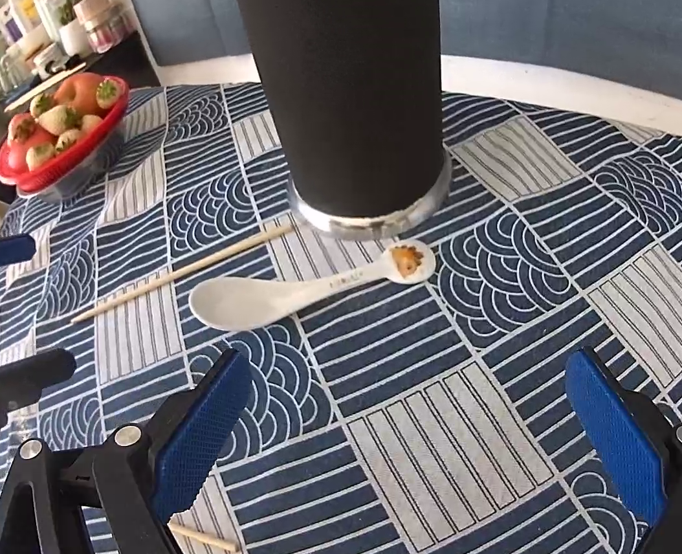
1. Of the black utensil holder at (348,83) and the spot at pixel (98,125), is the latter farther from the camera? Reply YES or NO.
YES
